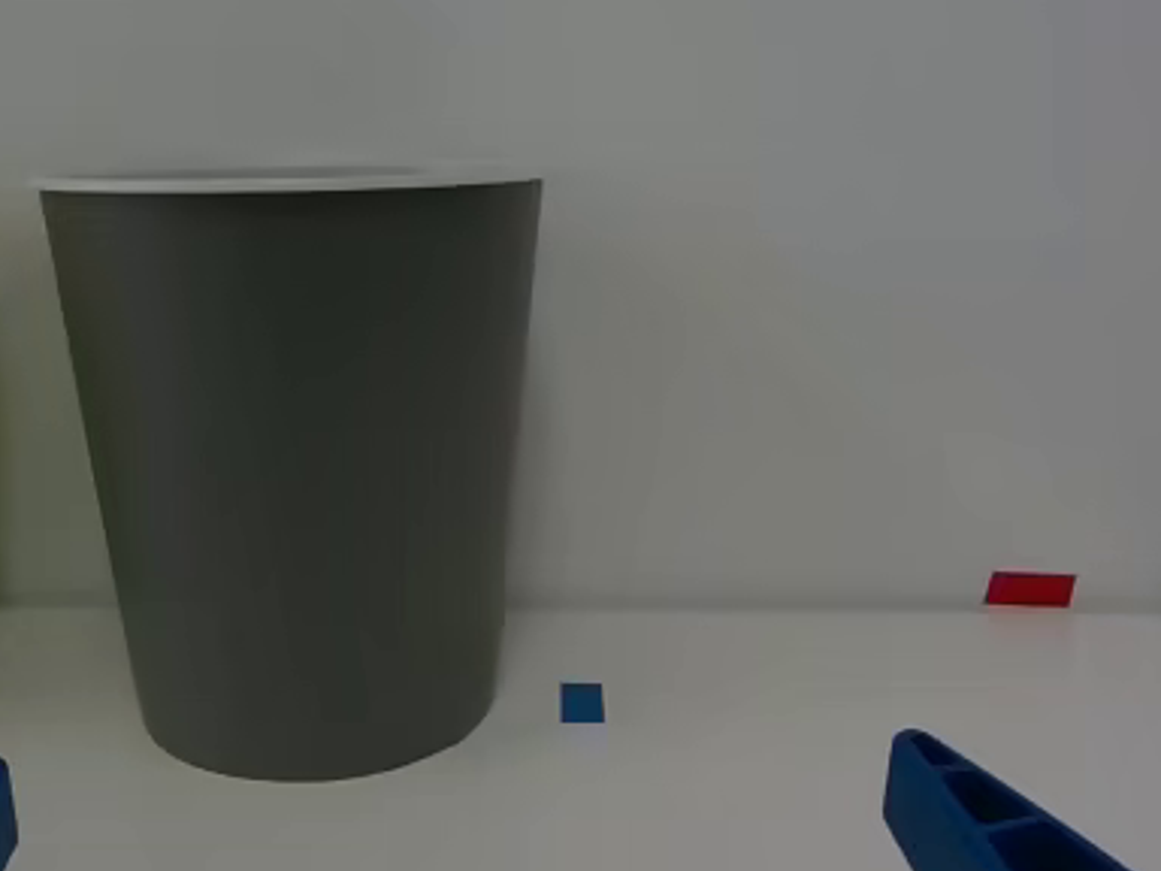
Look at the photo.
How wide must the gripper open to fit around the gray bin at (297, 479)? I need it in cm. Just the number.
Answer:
16.3
